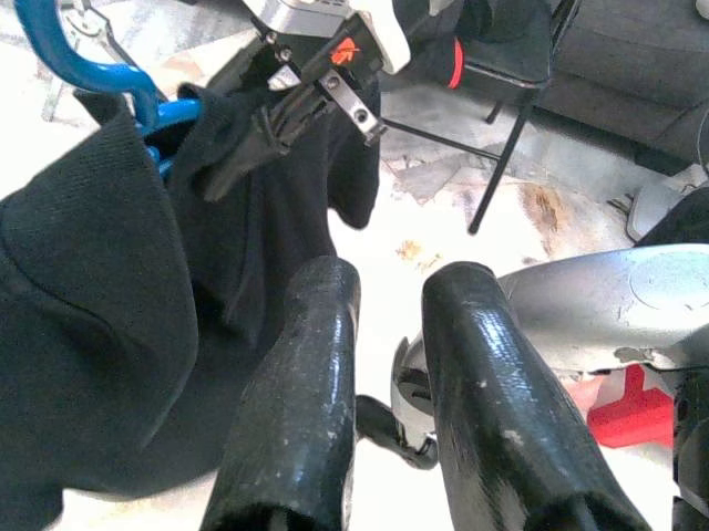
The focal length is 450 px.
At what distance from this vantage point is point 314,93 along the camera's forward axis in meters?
0.23

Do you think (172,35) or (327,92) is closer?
(327,92)

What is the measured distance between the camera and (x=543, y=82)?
0.82 metres

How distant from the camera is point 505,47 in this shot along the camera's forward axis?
84.5cm

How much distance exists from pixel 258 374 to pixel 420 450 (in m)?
0.77

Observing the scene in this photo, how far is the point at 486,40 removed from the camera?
83.1 centimetres

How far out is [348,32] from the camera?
0.21m

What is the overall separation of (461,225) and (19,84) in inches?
43.38

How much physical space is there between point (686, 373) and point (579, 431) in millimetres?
289

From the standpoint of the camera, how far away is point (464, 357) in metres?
0.07

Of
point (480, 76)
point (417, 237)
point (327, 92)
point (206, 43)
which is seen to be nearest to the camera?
point (327, 92)

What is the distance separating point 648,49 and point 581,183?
339 millimetres

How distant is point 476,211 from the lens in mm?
1051

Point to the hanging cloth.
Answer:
(100, 310)

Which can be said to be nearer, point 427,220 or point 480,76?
point 480,76

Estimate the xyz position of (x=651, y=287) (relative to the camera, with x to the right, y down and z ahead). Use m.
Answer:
(0.187, 0.011, 0.279)

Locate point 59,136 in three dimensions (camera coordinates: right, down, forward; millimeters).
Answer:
(-675, -302, 998)

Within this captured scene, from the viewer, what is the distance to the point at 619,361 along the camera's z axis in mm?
305
